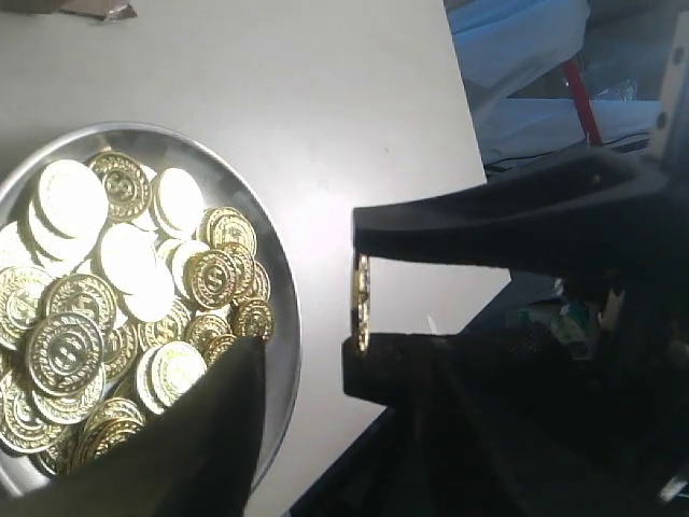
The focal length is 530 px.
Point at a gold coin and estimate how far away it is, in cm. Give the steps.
Pixel: (66, 344)
Edges: (64, 313), (64, 395)
Size in pixels = 395 - 313 = 82 px
True size ~ 3.3 cm
Depth = focal length * true size / size in pixels = 530 * 3.3 / 82 = 21.3 cm
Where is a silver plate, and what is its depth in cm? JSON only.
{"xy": [158, 148], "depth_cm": 28.8}
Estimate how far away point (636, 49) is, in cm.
314.2
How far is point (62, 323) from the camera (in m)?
0.224
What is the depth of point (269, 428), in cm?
31.8
